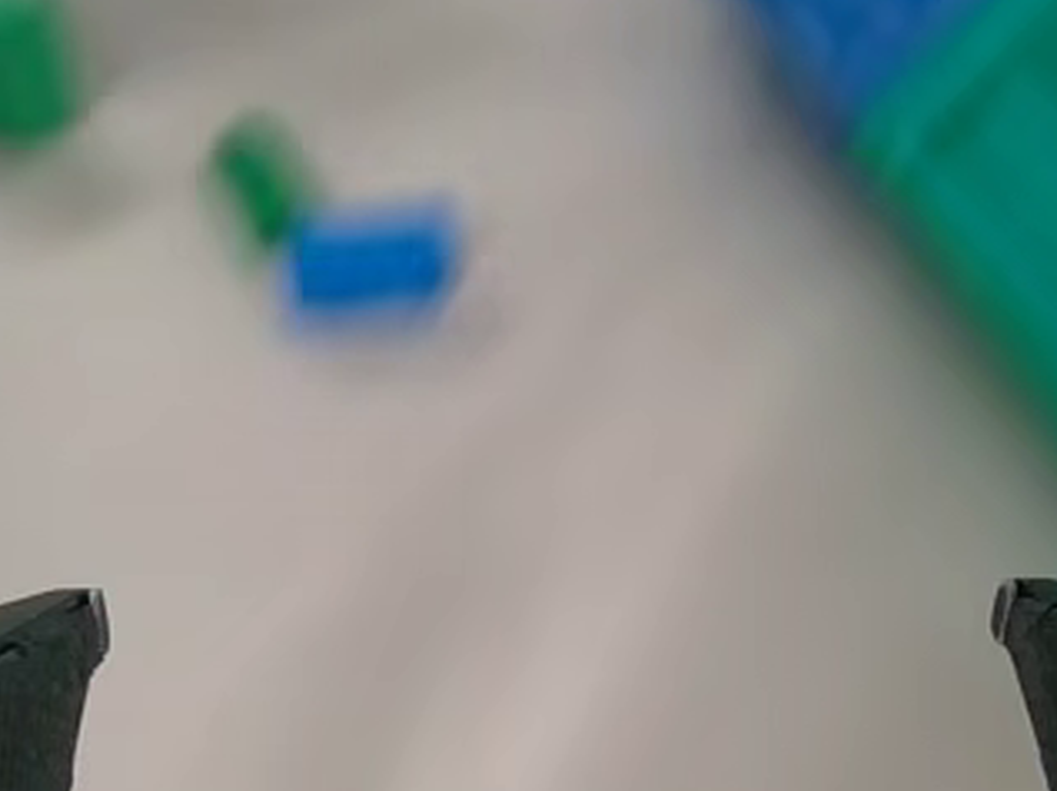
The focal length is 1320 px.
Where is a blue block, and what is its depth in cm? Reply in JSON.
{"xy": [387, 257], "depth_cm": 24.2}
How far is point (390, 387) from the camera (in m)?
0.24
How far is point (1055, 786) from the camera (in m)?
0.10
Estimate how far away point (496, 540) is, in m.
0.22
